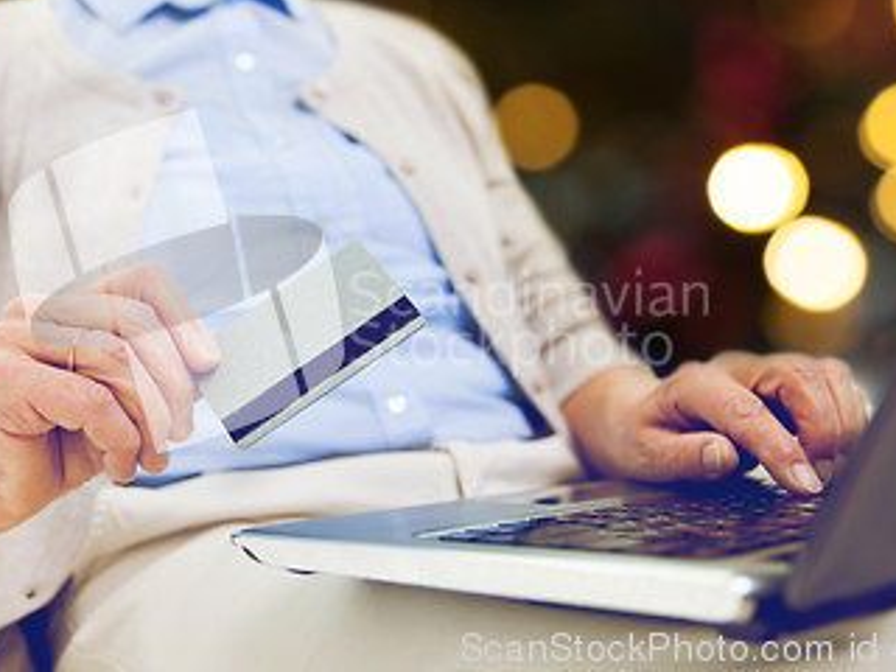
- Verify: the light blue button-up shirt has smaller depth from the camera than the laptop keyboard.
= No
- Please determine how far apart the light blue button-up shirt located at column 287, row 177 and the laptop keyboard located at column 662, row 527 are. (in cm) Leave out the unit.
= 32.8
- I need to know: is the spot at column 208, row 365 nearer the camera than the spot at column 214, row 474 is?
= Yes
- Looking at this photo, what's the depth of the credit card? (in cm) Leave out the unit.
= 39.5
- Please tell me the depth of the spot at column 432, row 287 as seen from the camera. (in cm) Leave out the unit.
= 69.8
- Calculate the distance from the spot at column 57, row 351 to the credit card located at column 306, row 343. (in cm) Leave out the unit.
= 9.5
